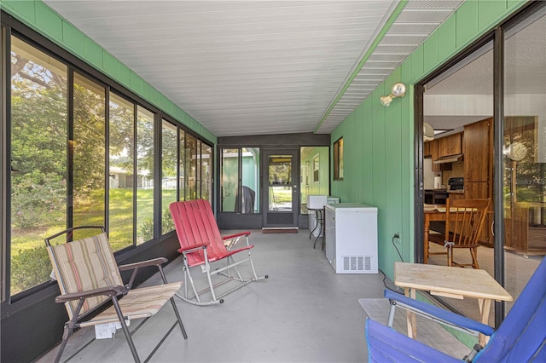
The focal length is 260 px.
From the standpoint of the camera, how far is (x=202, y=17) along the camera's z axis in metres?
2.12

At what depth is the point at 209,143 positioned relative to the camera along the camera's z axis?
6402 millimetres

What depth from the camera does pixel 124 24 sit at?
2.17 metres

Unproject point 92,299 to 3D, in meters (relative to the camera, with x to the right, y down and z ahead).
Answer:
(-1.30, 0.85, 1.85)

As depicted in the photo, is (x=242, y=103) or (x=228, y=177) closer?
(x=242, y=103)

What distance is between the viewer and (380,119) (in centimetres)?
350

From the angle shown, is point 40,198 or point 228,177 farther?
point 228,177

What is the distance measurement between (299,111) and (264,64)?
82.5 inches

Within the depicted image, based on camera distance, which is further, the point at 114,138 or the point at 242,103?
the point at 242,103

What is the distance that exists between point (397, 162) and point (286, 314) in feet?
6.82

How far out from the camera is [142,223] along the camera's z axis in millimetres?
3408

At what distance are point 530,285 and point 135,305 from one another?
84.1 inches

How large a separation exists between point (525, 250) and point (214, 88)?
12.1 feet

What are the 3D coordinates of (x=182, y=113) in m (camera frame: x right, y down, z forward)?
(-1.61, -1.21, 4.59)

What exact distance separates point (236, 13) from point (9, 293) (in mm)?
2540

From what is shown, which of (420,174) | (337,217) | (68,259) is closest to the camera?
(68,259)

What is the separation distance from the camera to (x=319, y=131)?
21.9 ft

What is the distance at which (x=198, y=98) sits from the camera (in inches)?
158

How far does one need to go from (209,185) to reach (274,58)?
14.2 ft

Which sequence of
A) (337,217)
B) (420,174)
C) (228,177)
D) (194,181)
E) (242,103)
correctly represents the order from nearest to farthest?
1. (420,174)
2. (337,217)
3. (242,103)
4. (194,181)
5. (228,177)

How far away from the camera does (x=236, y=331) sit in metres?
2.11

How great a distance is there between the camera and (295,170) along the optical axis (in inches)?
276

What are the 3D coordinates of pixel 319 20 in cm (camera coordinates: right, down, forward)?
(40, -138, 221)
